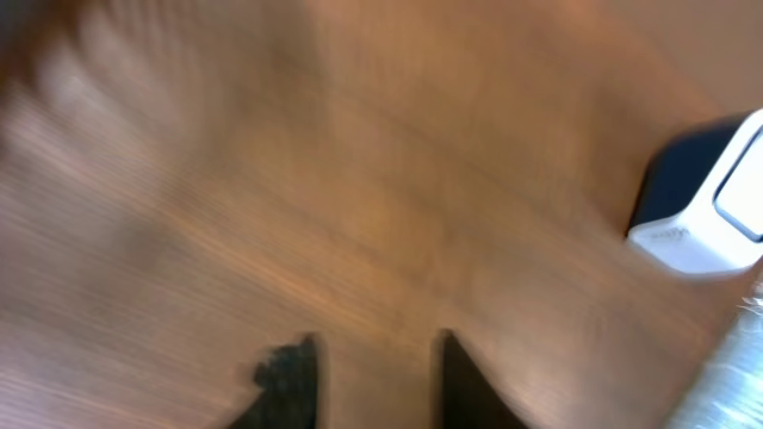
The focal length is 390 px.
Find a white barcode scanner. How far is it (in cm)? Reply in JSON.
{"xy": [698, 213], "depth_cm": 29.8}
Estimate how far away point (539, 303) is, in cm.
31.0
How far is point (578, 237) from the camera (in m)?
0.333
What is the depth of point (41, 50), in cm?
22.0
